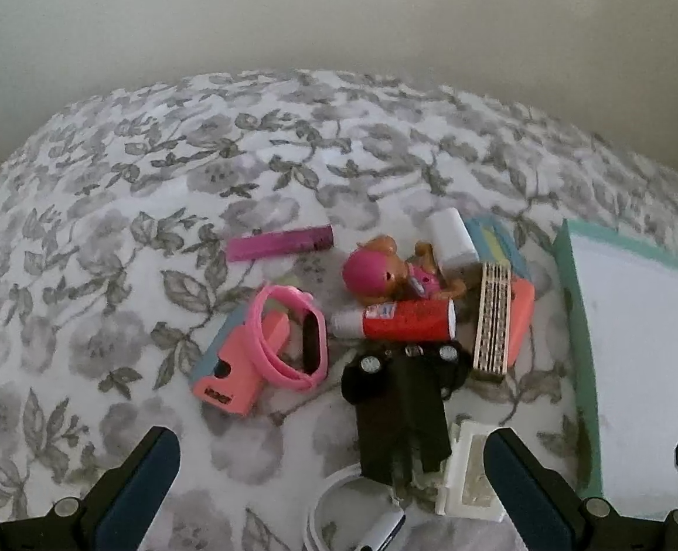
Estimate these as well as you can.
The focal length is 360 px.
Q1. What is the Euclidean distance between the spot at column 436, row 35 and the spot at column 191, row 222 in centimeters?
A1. 44.2 cm

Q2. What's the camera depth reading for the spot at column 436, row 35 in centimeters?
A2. 43.9 cm

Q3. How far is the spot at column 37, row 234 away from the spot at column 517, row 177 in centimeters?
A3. 52.9 cm

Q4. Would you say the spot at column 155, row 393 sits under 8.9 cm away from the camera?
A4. nope

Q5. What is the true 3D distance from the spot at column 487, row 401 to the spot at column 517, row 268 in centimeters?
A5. 9.9 cm

